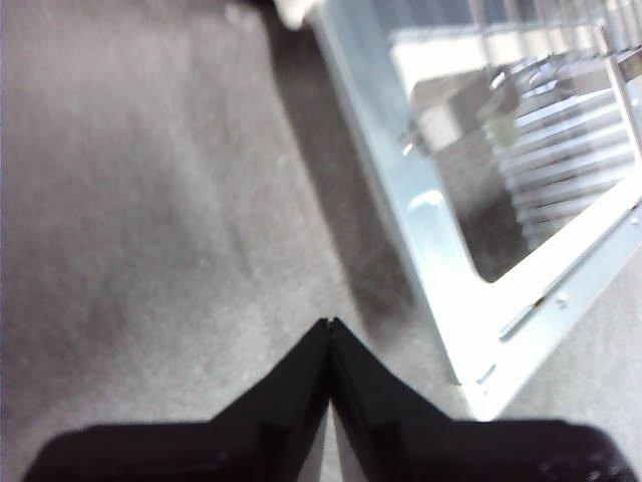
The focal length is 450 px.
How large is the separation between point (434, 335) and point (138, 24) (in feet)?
0.51

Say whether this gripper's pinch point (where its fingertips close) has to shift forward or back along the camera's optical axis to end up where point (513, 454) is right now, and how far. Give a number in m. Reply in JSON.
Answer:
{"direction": "back", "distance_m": 0.071}

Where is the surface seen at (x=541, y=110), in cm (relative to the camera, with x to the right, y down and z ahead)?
(15.2, -9.4, 32.8)

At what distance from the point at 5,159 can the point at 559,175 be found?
32.8 centimetres

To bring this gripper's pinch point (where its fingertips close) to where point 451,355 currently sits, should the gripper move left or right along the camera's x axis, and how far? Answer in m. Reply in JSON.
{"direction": "right", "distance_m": 0.045}

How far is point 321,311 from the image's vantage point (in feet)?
0.63

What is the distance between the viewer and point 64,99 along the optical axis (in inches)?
5.61

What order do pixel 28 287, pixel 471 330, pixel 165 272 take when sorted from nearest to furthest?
pixel 28 287
pixel 165 272
pixel 471 330

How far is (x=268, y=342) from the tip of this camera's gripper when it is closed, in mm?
57

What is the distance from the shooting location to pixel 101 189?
0.477 feet

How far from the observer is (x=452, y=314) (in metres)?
0.17

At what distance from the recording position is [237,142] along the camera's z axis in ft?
0.58

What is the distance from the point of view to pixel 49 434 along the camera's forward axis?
0.420 feet

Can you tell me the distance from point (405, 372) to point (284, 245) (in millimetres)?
88

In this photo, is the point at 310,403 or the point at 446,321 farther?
the point at 446,321

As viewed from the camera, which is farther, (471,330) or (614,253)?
(614,253)

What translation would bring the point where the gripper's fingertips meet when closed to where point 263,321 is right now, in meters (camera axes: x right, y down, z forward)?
(-0.026, 0.001, 0.051)

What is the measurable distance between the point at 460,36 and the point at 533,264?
11.5cm

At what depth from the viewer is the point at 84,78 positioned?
0.482 feet

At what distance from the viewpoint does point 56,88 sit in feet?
0.47

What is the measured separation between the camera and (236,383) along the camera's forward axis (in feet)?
0.54

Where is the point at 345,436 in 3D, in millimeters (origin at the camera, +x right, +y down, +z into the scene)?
(4, 42, 99)

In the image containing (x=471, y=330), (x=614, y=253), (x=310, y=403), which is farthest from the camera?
(x=614, y=253)

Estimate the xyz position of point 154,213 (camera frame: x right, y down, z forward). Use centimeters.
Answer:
(-5.9, -1.0, 15.5)

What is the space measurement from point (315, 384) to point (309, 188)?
0.11m

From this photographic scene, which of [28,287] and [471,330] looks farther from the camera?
[471,330]

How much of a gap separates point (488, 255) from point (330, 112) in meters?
0.13
